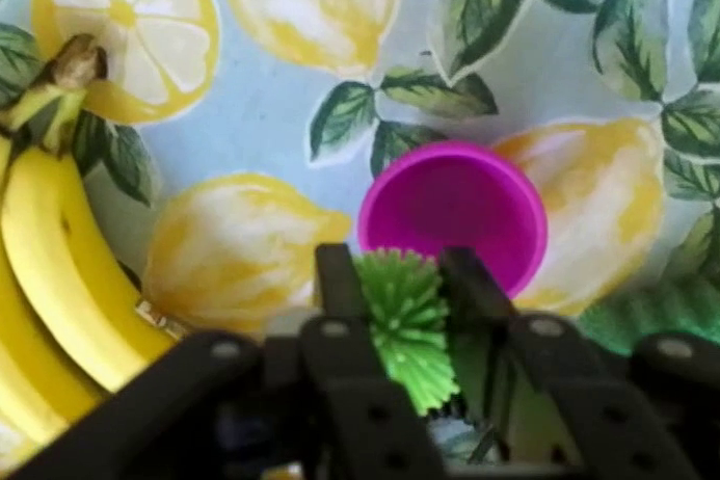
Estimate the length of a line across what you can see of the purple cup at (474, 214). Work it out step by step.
Real span ≈ 5.8 cm
Opposite edges: (373, 182), (547, 237)
Span in pixels = √((547 − 373)² + (237 − 182)²) = 182 px
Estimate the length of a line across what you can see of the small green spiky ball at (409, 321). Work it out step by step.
Real span ≈ 3.6 cm
Opposite edges: (392, 249), (430, 409)
Span in pixels = √((430 − 392)² + (409 − 249)²) = 164 px
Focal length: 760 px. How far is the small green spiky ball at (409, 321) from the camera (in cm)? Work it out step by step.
Distance from the camera = focal length × real span / span in pixels = 760 × 3.6 / 164 = 16.7 cm
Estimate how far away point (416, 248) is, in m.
0.273
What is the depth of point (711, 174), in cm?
25.4
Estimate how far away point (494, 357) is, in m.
0.136
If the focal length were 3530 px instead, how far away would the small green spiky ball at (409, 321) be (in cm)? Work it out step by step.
Distance from the camera = focal length × real span / span in pixels = 3530 × 3.6 / 164 = 77.5 cm
